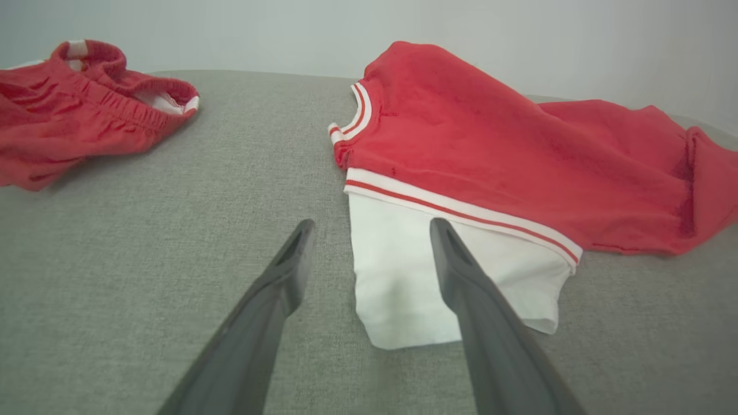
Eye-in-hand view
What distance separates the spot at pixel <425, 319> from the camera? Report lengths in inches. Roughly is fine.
6 in
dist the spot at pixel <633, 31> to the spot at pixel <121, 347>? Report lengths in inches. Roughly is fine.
36 in
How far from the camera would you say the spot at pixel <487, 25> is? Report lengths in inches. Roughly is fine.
21 in
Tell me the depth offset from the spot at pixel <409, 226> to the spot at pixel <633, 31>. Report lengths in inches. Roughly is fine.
14 in
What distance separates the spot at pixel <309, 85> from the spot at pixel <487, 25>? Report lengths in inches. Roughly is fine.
16 in
